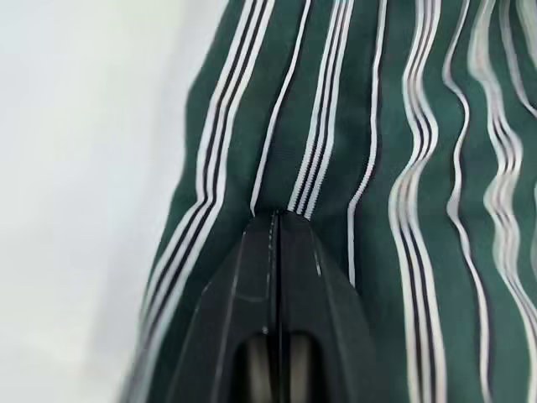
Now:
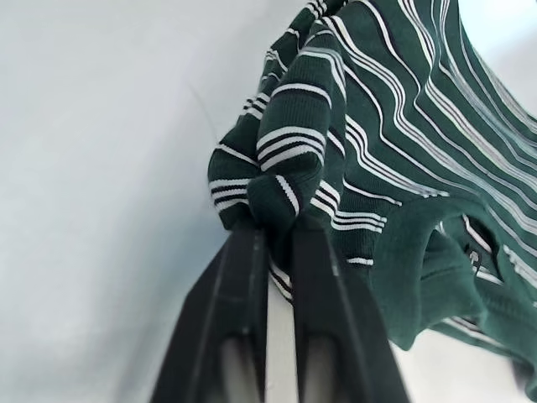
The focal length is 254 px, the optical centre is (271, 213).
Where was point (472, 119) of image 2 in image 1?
out of view
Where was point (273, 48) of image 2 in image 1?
out of view
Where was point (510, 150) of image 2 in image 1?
out of view
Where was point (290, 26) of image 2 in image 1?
out of view
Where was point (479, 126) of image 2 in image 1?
out of view
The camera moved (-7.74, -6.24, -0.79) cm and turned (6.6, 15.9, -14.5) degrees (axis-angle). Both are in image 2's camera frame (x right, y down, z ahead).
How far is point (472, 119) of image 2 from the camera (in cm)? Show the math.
In image 1: out of view, so can't triangulate
Depth by eye ~ 22.8 cm
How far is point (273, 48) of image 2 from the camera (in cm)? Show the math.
In image 1: out of view, so can't triangulate
Depth by eye ~ 14.2 cm
